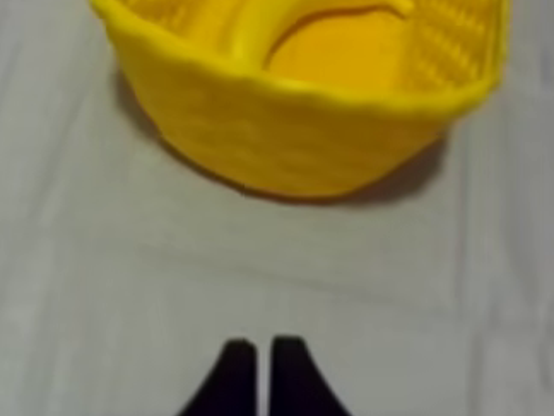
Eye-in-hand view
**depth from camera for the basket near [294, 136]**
The basket near [294, 136] sits 272 millimetres from the camera.

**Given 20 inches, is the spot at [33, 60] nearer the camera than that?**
Yes.

